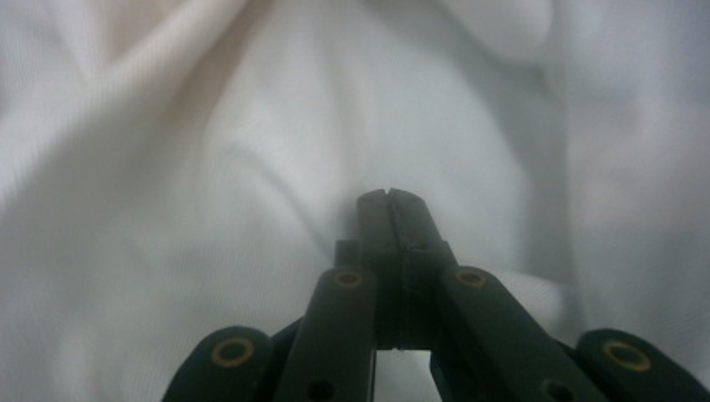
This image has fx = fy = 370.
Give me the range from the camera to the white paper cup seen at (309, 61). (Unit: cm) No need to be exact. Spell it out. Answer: Not found
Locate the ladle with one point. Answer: Not in this picture
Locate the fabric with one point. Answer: (252, 168)
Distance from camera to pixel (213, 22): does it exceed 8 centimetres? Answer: Yes
